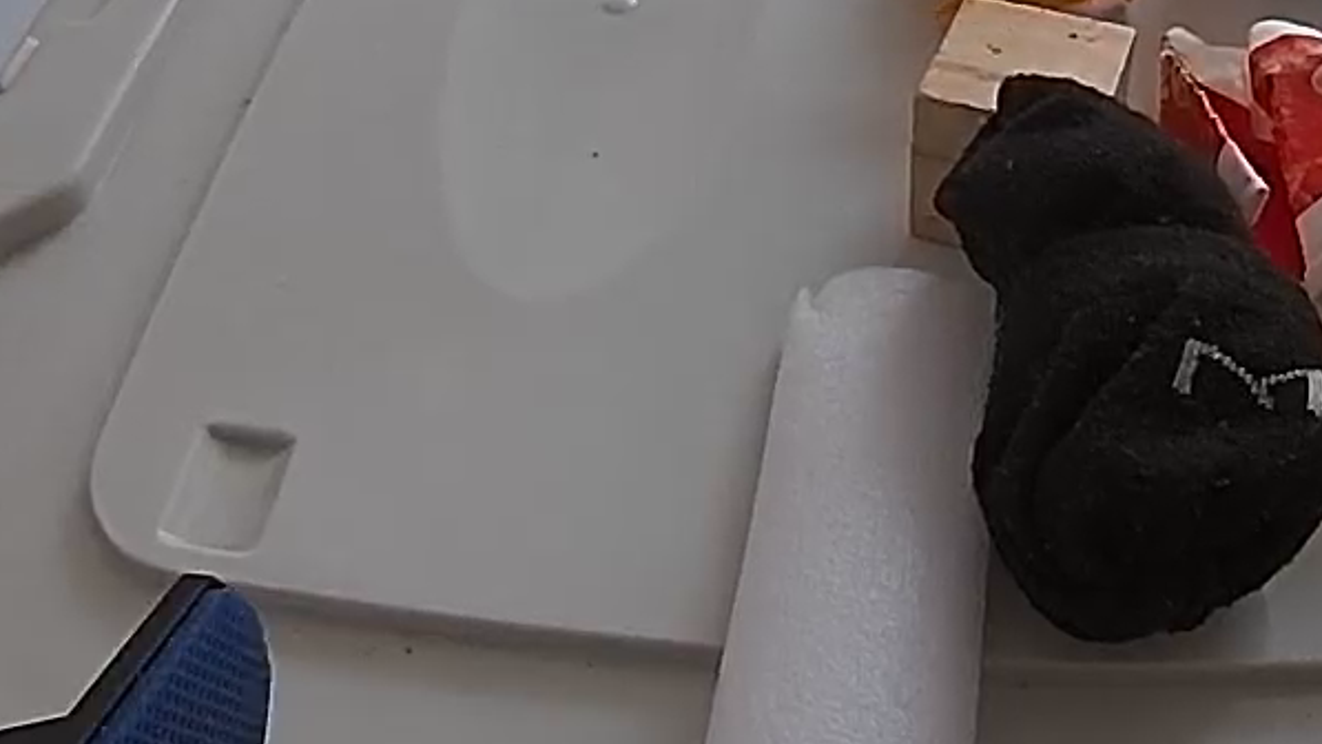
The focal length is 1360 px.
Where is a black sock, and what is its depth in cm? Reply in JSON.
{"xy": [1141, 395], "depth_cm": 17.4}
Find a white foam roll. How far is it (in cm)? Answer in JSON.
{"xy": [838, 618], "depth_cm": 18.6}
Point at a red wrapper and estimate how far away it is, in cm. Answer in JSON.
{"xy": [1296, 151], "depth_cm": 23.8}
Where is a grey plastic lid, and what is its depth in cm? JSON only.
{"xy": [370, 151], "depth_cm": 27.4}
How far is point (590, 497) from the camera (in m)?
0.22
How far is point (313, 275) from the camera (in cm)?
25.0
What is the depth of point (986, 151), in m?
0.21
